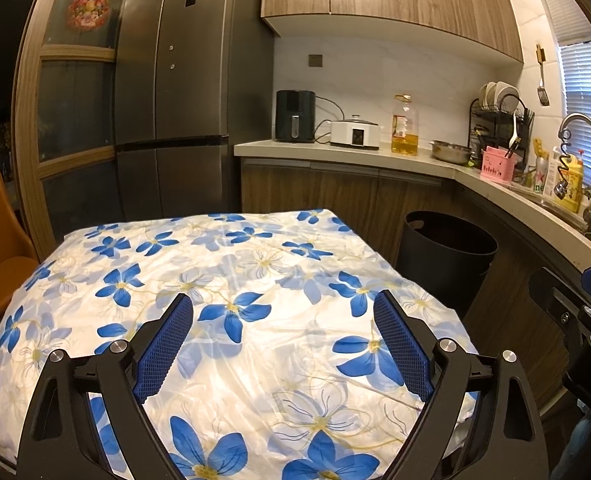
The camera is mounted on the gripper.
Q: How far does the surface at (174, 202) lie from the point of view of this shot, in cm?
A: roughly 107.4 centimetres
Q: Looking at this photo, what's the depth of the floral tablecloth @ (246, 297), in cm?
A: roughly 34.5 centimetres
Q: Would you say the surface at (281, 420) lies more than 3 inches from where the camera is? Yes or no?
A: yes
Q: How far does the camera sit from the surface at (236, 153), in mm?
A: roughly 1035 millimetres
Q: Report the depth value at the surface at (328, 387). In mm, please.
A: roughly 237 millimetres
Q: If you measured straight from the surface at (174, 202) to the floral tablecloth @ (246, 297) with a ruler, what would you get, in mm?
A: roughly 924 millimetres
